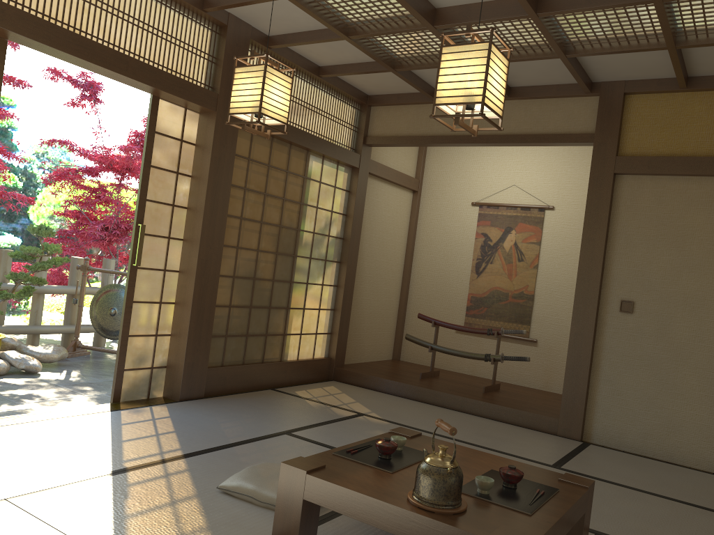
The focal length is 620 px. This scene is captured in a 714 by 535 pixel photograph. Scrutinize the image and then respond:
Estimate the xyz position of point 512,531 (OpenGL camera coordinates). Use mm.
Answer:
(520, -880, -2062)

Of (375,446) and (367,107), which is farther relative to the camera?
(367,107)

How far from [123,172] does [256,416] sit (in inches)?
194

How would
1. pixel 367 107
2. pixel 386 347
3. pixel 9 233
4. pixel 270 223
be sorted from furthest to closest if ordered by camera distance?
1. pixel 9 233
2. pixel 386 347
3. pixel 367 107
4. pixel 270 223

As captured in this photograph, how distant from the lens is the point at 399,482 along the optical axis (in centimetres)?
244

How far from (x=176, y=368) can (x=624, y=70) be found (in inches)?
166

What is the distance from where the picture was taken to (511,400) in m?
5.82

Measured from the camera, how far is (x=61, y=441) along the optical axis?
3438 millimetres

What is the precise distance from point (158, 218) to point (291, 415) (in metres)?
1.79

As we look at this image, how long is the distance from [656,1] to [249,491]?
346 cm

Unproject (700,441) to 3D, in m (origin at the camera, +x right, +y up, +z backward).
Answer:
(2.60, -1.32, -4.68)

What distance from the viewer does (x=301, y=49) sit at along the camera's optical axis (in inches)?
210

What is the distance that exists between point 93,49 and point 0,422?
7.63 feet

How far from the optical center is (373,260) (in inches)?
276

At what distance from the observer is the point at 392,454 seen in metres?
2.78

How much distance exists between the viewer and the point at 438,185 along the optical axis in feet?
24.7

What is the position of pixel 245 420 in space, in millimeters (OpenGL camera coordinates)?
(-787, -1084, -4378)

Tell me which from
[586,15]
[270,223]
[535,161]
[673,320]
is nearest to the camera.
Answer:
[586,15]

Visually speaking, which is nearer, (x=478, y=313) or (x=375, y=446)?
(x=375, y=446)

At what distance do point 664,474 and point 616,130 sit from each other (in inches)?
106

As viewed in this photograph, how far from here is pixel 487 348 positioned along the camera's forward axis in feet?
23.1

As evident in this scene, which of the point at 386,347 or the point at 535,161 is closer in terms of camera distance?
the point at 535,161

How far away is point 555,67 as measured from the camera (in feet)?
16.5
